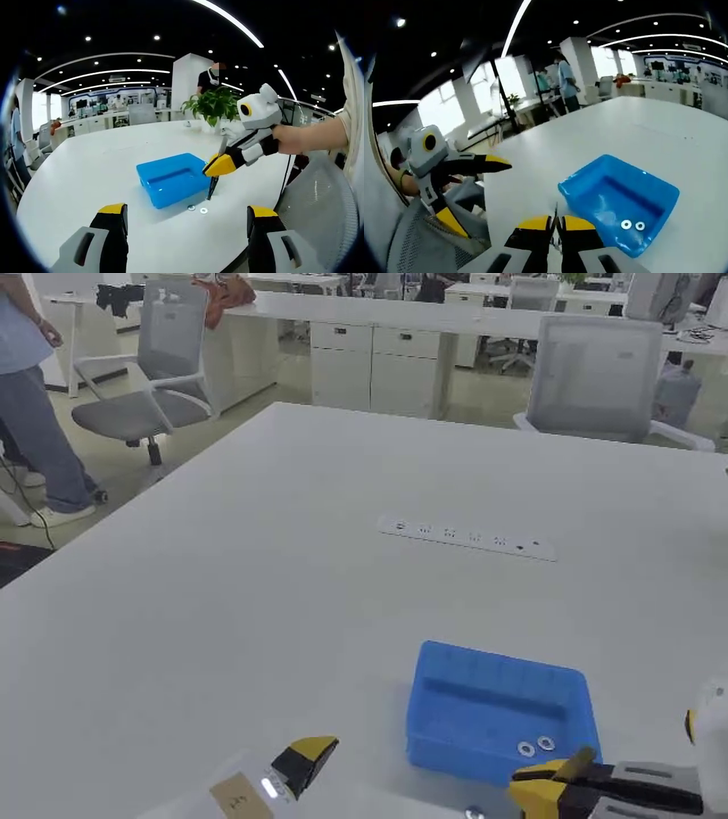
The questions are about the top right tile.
1. Could you estimate how far the point at (459, 79) is from the camera?
Approximately 3183 millimeters
2. For this image, determine the depth of the container @ (619, 201).
Approximately 185 millimeters
3. What's the spatial distance between the point at (609, 68) and the container @ (619, 201)?
Approximately 5561 millimeters
4. Which object has the greater depth, the point at (527, 174) or the point at (487, 201)?
The point at (527, 174)
5. So how far away from us is the point at (569, 83) in this picture?
Approximately 1836 millimeters
6. Taking depth into account, what's the distance between the point at (487, 201) and the point at (527, 174)?
Approximately 135 millimeters
